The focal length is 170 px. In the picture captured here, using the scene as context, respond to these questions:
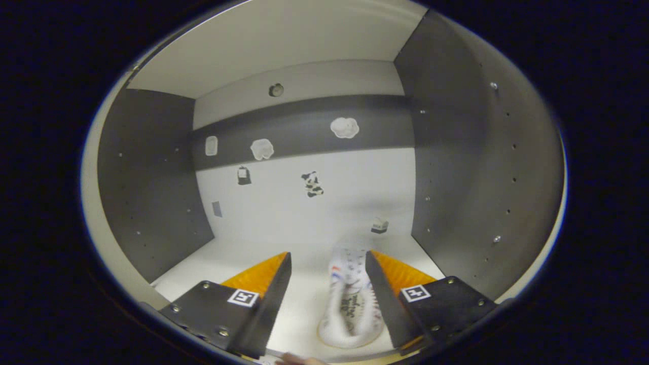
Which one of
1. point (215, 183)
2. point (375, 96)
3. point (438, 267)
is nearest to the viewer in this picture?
point (438, 267)

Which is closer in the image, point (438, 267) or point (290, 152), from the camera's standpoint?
point (438, 267)

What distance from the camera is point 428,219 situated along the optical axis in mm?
238

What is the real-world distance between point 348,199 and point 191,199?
37.0 cm

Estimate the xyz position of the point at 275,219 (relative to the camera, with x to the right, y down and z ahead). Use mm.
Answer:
(-107, 82, 332)

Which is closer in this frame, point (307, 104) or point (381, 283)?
point (381, 283)

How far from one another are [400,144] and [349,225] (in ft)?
0.687

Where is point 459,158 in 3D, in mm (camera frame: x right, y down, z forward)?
(164, -38, 145)

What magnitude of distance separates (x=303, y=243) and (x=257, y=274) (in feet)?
0.836

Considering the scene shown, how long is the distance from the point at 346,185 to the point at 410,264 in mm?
205

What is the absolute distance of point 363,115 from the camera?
27.3 centimetres

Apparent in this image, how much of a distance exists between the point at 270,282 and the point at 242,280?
0.80 inches

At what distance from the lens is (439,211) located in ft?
0.665

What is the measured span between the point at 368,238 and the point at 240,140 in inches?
14.24

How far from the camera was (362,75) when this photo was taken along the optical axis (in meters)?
0.252

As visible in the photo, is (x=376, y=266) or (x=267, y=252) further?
(x=267, y=252)

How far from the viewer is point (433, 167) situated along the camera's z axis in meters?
0.215

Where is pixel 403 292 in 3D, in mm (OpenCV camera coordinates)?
(43, 66, 63)

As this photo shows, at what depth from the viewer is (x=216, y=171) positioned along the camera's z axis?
31.2cm

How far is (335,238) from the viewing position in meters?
0.331

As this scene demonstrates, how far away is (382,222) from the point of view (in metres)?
0.315

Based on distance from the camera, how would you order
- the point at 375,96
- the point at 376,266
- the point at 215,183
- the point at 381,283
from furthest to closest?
the point at 215,183 > the point at 375,96 > the point at 376,266 > the point at 381,283

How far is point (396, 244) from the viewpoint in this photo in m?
0.293
